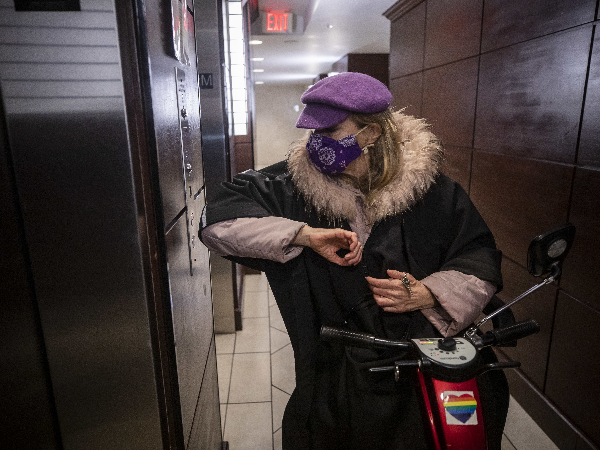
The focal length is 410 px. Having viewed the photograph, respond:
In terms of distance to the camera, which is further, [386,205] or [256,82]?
[256,82]

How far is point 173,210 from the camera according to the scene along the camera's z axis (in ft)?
3.68

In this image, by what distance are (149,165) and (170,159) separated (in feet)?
0.49

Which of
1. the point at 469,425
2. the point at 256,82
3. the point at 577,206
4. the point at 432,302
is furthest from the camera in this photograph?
the point at 256,82

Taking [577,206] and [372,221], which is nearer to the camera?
[372,221]

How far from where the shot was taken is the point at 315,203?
1331 mm

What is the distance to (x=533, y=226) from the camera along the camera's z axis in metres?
2.17

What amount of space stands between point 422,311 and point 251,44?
19.5 ft

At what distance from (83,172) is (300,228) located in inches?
23.4

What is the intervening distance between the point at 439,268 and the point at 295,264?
1.58ft

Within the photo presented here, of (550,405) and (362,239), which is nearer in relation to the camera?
(362,239)

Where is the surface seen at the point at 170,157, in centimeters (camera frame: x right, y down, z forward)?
(-35, -18, 110)

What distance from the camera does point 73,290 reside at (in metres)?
0.92

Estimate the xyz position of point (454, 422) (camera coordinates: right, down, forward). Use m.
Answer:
(0.37, 0.47, 0.98)

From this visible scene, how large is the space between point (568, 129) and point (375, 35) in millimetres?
4832

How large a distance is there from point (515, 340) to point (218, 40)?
239cm

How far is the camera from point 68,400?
981mm

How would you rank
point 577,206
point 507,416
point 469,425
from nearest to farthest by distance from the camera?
point 469,425
point 577,206
point 507,416

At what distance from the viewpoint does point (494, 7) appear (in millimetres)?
2456

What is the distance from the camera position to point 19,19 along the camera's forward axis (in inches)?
31.3

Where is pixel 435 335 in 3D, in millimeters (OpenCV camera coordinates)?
(426, 347, 1288)

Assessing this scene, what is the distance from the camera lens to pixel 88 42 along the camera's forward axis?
82 centimetres

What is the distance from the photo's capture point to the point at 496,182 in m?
2.50
